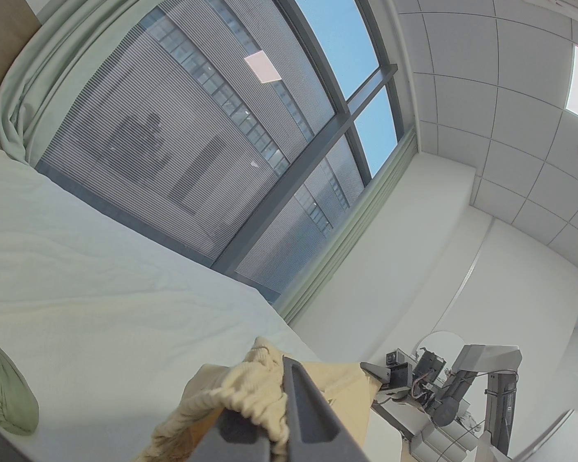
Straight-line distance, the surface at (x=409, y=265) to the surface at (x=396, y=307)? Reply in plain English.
I'd say 0.46 m.
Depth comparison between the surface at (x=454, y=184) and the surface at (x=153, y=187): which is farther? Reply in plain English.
The surface at (x=454, y=184) is more distant.
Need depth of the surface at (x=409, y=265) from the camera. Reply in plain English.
About 2.08 m from the camera.
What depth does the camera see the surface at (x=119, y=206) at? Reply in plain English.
That's 0.94 m.
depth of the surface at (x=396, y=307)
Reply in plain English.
The camera is 1.98 m from the surface at (x=396, y=307).
